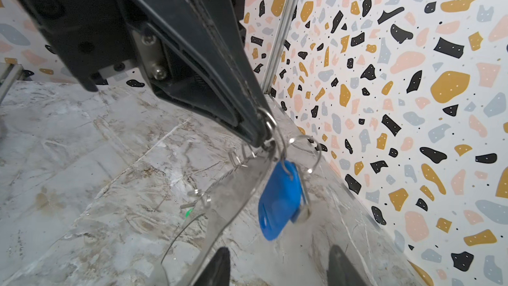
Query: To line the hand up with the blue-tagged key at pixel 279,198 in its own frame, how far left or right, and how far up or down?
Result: 0.2 centimetres right and 2.0 centimetres up
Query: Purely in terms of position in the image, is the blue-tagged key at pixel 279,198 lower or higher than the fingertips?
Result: higher
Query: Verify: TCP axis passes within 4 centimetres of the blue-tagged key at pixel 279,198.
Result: yes
